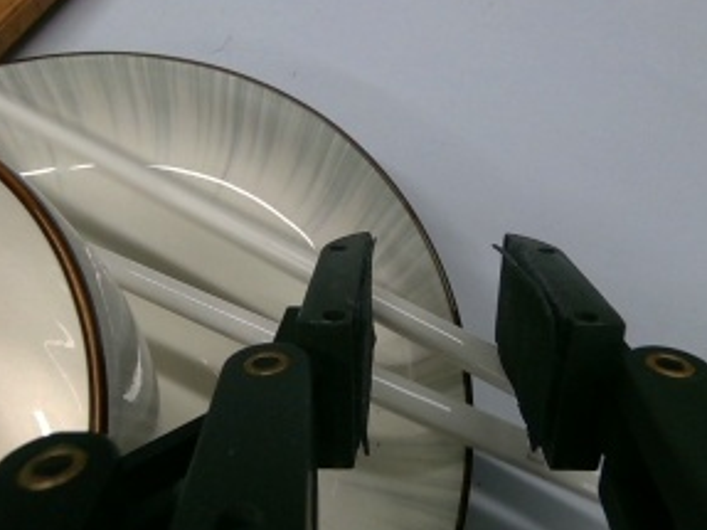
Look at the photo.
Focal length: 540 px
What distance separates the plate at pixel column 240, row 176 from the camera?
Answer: 14.8 centimeters or so.
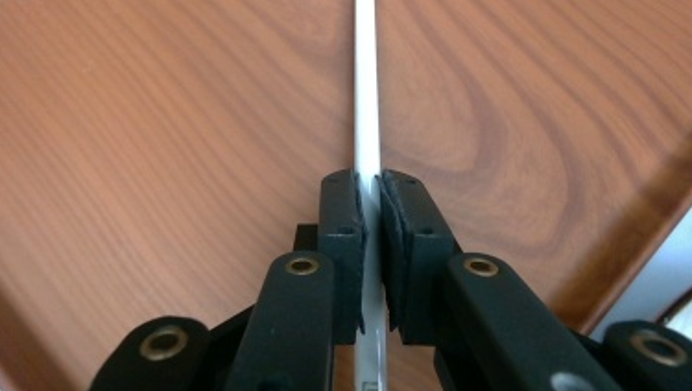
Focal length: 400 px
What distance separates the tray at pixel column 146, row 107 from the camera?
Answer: 11.4 centimeters or so.
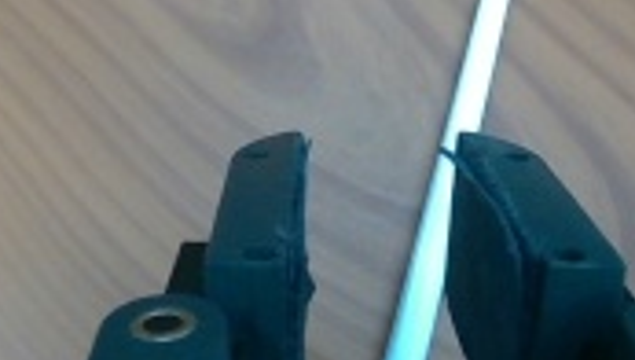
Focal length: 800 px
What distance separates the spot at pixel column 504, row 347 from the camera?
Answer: 8.1 centimeters or so.
